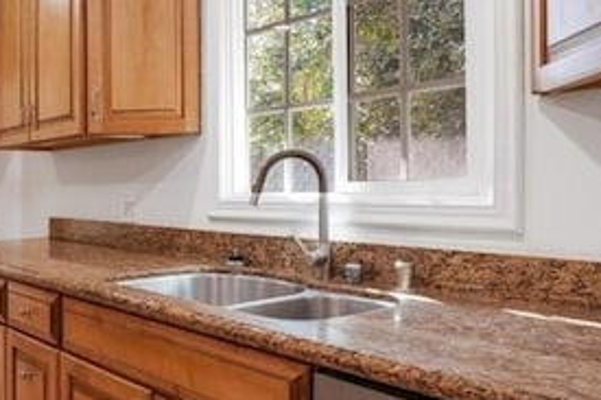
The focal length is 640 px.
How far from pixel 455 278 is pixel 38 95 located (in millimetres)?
1901

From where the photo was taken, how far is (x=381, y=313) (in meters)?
1.45

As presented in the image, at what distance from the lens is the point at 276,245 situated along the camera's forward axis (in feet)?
6.99

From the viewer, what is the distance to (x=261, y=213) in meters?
2.22

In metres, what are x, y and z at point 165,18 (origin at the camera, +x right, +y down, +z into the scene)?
(-0.53, -0.70, 2.42)

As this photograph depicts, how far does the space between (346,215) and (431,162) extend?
0.92 feet

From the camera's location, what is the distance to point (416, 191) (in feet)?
6.30

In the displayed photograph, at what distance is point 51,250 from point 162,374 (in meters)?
1.38

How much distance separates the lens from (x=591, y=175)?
1.57 metres

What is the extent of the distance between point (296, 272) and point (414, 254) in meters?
0.39

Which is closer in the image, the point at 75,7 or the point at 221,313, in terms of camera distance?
the point at 221,313

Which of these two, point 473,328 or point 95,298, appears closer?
point 473,328

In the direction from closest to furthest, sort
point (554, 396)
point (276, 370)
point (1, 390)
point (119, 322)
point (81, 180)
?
point (554, 396)
point (276, 370)
point (119, 322)
point (1, 390)
point (81, 180)

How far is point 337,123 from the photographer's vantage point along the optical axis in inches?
82.9

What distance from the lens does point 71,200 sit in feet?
10.0

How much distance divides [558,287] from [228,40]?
1385mm

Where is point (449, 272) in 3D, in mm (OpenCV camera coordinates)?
(364, 189, 1764)

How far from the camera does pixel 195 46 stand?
7.97 feet

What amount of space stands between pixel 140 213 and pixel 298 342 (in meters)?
1.67

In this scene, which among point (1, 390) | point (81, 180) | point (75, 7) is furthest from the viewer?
point (81, 180)

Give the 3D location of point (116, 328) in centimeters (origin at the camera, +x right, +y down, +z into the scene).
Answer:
(-47, 33, 156)

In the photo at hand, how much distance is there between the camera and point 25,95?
2.74 m
